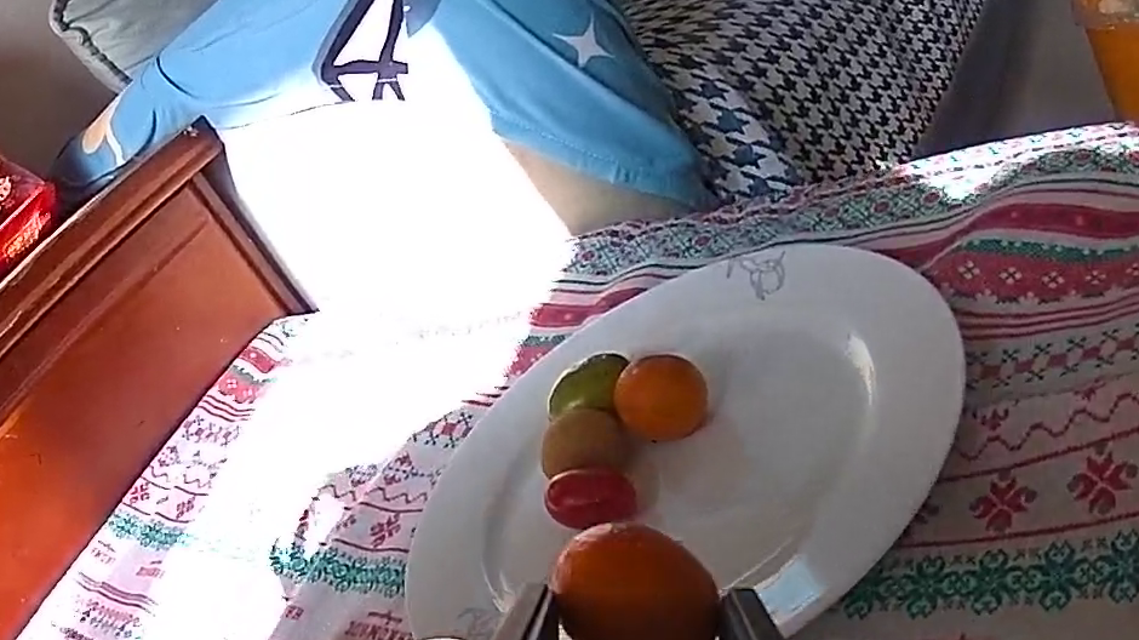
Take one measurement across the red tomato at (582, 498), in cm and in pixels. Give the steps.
Real size ~ 3.0 cm
Endpoints: (545, 507), (632, 487)
Size in the image = sqrt((632 - 545)**2 + (507 - 487)**2) = 89 px
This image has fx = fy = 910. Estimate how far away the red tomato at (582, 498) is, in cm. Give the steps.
Distance = focal length * real size / size in the image = 910 * 3.0 / 89 = 30.7 cm
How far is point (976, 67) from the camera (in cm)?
92.3
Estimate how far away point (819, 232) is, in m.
0.369
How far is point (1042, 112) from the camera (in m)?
0.985
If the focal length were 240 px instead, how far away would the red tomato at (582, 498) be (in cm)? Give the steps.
Distance = focal length * real size / size in the image = 240 * 3.0 / 89 = 8.1 cm
